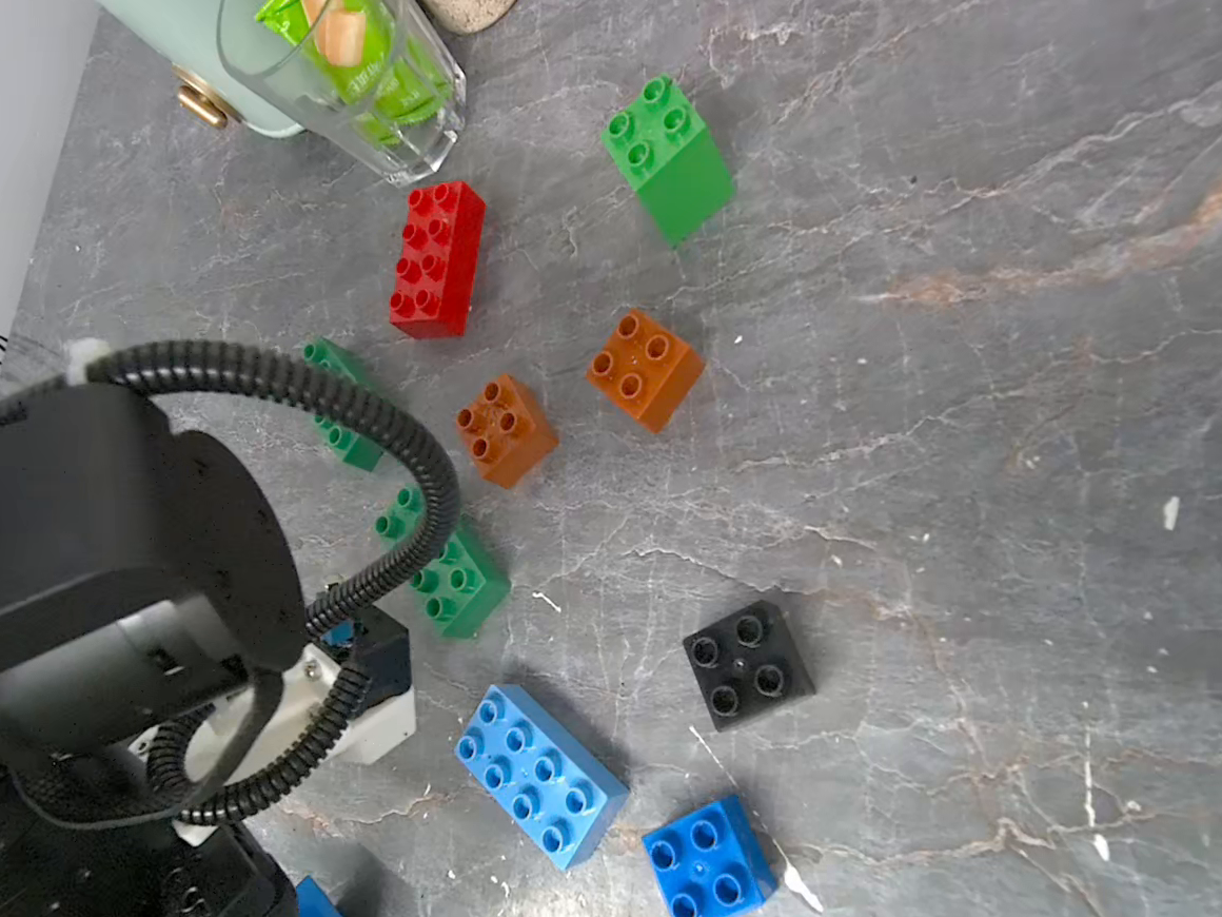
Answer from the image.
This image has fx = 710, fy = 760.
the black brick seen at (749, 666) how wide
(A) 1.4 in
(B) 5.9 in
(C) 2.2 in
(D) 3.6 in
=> A
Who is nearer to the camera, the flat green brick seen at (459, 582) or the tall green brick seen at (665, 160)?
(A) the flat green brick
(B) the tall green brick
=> B
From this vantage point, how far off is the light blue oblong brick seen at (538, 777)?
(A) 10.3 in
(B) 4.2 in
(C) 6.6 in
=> A
